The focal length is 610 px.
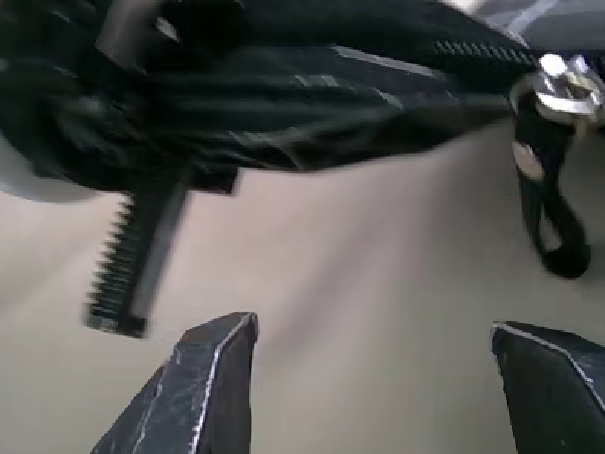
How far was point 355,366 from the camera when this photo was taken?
0.15 m

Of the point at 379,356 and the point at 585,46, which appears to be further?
the point at 379,356

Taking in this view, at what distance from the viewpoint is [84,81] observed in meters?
0.11

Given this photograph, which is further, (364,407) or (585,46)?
(364,407)

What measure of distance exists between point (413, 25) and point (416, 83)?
0.01 m

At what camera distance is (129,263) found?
0.12m

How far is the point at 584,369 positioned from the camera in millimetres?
70

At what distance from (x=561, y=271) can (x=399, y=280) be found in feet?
0.14

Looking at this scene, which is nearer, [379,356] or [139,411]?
[139,411]

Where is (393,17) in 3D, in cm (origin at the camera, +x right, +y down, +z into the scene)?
(1.6, -3.6, 10.7)

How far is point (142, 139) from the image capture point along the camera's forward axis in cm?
12.4

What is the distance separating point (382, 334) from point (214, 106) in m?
0.07

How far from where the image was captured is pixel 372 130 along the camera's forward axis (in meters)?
0.11

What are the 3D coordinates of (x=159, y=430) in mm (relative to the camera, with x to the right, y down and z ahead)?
(-15, 22, 63)

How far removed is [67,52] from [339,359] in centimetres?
9.5

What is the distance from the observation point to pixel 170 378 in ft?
0.23

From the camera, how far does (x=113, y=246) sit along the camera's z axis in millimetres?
126

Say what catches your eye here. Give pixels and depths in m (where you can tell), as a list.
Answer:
- black loop strap (553,223)
- silvery metal slider (566,89): 0.093 m
